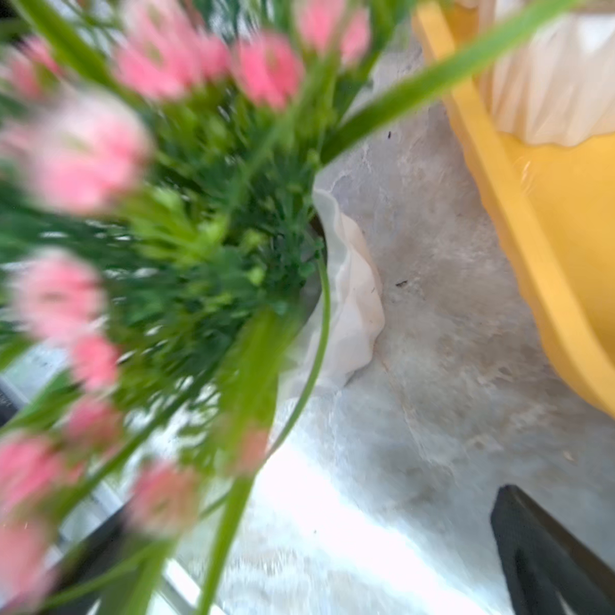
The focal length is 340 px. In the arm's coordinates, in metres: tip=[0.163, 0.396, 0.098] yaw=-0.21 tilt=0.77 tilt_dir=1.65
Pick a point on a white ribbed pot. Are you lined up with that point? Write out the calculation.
White ribbed pot: pixel (566, 88)
Going straight down, the gripper lands at: (383, 462)
Error right in the picture ~ 0.093 m
Error up in the picture ~ 0.154 m
Picture right, in the arm's axes = (cos(yaw), sin(yaw)) = (cos(-0.21), sin(-0.21)) = (0.978, -0.208)
Picture up, in the arm's axes = (-sin(yaw), cos(yaw)) = (0.208, 0.978)
Move = error right * picture right + error up * picture up = 0.093 * (0.978, -0.208) + 0.154 * (0.208, 0.978) = (0.123, 0.131) m
New position = tip + move = (0.163, 0.396) + (0.123, 0.131) = (0.286, 0.527) m
Distance to move = sqrt(0.123**2 + 0.131**2) = 0.180 m
Lined up (within 0.02 m)? 0.180 >= 0.02, so no
